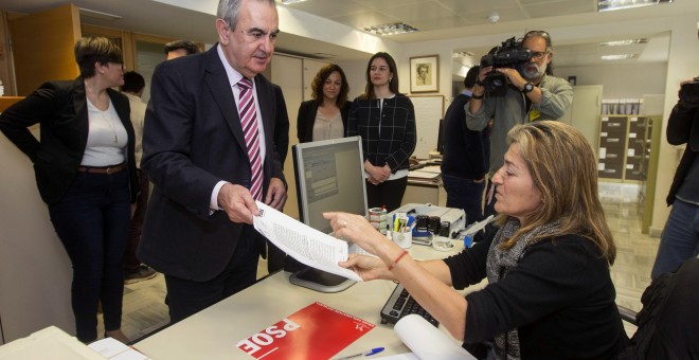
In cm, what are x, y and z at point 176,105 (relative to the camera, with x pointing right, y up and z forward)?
(-51, 22, 124)

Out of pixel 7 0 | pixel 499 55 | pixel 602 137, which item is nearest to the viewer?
pixel 499 55

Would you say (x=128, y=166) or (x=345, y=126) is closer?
(x=128, y=166)

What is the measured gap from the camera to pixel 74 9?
2945 mm

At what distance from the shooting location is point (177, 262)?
4.21ft

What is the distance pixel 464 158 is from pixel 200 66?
6.15ft

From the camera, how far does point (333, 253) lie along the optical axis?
896mm

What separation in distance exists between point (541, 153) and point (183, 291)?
114 cm

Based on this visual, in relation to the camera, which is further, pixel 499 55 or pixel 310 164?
pixel 499 55

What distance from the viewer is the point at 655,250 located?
169 inches

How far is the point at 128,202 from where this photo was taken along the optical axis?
2.37 metres

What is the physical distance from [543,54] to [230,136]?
67.0 inches

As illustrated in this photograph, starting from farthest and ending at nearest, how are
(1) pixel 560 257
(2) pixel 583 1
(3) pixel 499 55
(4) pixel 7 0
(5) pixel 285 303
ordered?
(2) pixel 583 1, (4) pixel 7 0, (3) pixel 499 55, (5) pixel 285 303, (1) pixel 560 257

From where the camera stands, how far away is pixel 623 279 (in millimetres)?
3545

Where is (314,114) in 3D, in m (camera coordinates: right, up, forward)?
(-0.27, 0.49, 3.17)

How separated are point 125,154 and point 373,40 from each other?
4.11m

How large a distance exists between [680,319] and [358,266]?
70 centimetres

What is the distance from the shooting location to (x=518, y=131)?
1108 millimetres

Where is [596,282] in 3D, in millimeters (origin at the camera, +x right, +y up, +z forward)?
(568, -235, 958)

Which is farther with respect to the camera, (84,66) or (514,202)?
(84,66)

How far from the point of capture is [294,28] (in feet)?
14.2

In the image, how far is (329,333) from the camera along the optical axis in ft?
3.65

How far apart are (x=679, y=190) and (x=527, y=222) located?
59.5 inches
